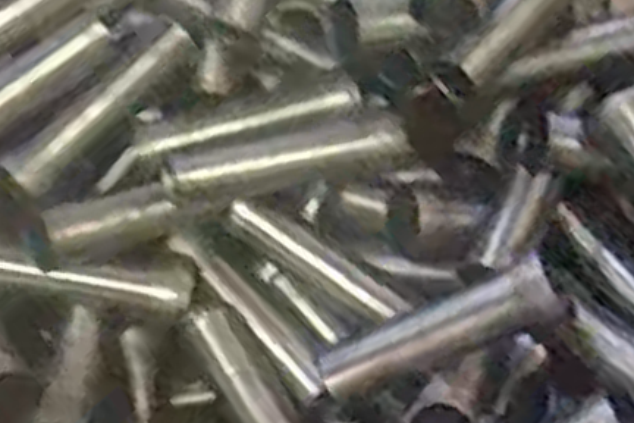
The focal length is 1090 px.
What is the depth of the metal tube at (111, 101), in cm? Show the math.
Endpoints: (16, 182), (191, 38)
Real size ≈ 18.8 cm
Size in the image = √((191 − 16)² + (182 − 38)²) = 227 px
Depth = focal length × real size ÷ size in the image = 1090 × 18.8 ÷ 227 = 90.3 cm
